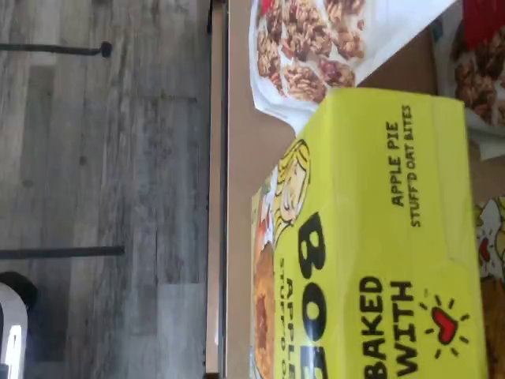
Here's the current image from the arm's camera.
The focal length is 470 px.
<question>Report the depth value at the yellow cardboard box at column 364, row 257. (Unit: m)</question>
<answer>About 0.144 metres</answer>
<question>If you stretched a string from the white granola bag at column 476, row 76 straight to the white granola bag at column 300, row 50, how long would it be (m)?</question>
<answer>About 0.121 metres</answer>
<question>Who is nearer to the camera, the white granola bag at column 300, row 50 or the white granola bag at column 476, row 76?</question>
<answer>The white granola bag at column 300, row 50</answer>
